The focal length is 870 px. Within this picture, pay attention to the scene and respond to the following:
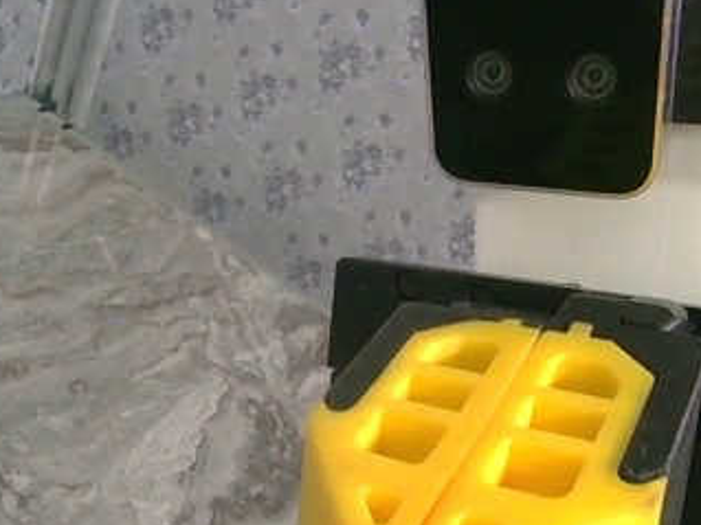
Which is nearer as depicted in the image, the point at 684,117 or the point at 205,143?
the point at 684,117

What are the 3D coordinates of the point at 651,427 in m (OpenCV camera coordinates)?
(0.041, 0.023, 0.115)

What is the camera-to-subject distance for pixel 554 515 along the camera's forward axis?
0.099 m

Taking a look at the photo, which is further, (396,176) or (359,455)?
(396,176)

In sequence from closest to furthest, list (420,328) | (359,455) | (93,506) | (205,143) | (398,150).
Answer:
(359,455)
(420,328)
(93,506)
(398,150)
(205,143)

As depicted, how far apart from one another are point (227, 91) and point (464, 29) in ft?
2.234

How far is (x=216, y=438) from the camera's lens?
570 mm

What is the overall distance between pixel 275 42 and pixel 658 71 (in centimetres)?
66.2

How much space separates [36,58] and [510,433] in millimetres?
829

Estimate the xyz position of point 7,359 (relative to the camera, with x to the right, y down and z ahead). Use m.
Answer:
(-0.217, 0.062, 0.551)

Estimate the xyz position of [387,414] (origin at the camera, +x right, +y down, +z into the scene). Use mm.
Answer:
(5, 22, 121)

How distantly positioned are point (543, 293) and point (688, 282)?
2.7 cm

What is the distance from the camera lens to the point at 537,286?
0.162 m

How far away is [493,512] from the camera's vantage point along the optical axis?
0.328ft

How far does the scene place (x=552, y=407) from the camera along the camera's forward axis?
0.121m

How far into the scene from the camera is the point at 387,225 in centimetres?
78.3

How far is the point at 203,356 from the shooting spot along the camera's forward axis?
2.070 ft

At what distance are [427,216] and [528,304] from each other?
0.606 meters

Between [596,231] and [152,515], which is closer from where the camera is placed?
[596,231]

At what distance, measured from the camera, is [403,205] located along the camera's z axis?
0.771 m

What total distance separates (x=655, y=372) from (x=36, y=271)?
1.870ft

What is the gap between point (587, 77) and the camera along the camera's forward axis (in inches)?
5.89

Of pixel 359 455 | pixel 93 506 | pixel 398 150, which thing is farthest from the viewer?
pixel 398 150
